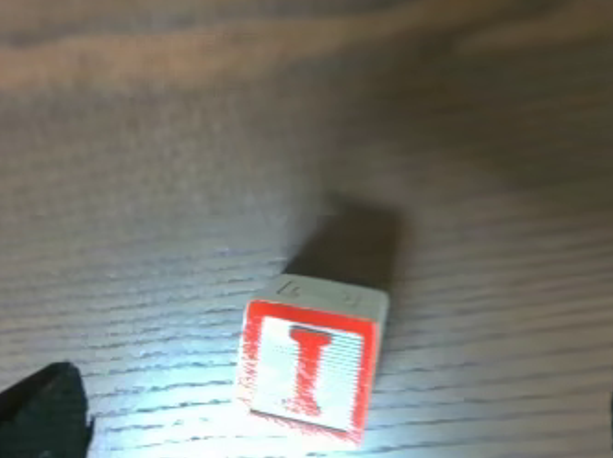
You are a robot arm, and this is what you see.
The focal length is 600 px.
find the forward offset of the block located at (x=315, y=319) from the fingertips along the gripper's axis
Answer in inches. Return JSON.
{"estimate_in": 1.4}

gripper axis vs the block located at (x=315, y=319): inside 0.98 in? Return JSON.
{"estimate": true}

